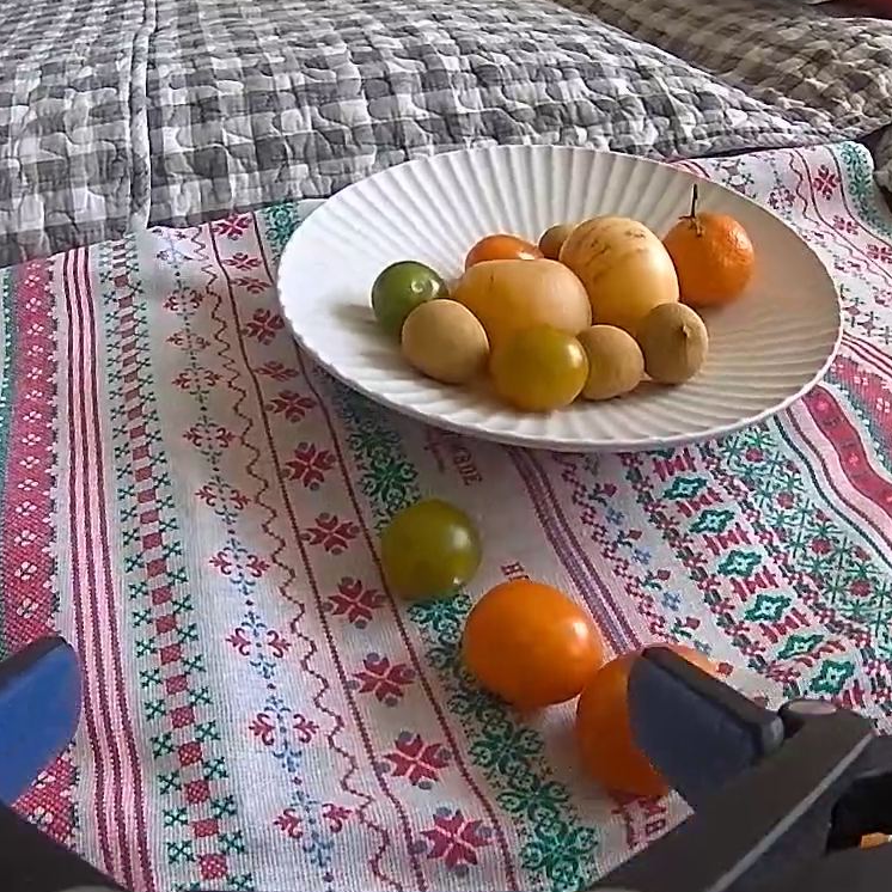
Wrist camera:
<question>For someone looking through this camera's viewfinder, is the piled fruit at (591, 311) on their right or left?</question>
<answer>Right.</answer>
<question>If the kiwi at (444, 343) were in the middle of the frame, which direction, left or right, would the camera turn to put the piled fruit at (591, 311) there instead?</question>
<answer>Right.</answer>
